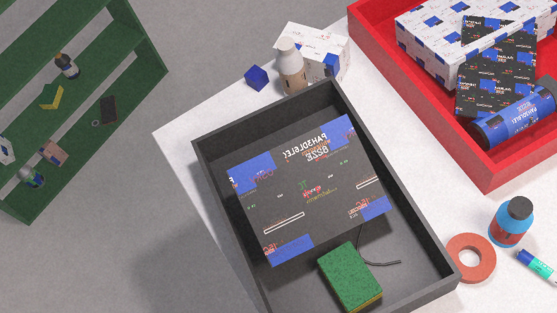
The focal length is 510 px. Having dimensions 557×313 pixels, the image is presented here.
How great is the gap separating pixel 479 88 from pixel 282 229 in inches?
15.13

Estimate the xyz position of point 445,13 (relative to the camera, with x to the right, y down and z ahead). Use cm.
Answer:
(28.9, -24.8, 88.0)

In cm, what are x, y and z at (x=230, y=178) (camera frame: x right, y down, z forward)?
(-6.8, 3.1, 73.0)

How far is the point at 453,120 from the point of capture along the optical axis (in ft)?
2.539

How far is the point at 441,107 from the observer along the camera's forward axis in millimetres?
788

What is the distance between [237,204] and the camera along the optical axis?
0.848 meters

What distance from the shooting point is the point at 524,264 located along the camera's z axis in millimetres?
721

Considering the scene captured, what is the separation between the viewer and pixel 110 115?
2.188 metres

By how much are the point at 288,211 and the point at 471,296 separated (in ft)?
0.942

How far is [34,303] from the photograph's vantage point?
6.105ft

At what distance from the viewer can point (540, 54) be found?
887mm

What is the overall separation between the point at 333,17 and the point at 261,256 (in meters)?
1.682

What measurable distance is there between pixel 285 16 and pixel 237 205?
1640 millimetres

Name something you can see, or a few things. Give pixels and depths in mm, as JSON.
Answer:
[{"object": "box", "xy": [445, 15], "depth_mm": 877}, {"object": "bottle", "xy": [511, 222], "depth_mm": 677}, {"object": "cube", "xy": [256, 77], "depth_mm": 933}]

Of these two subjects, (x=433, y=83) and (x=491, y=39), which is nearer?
(x=491, y=39)

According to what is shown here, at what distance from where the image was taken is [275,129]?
0.898 m
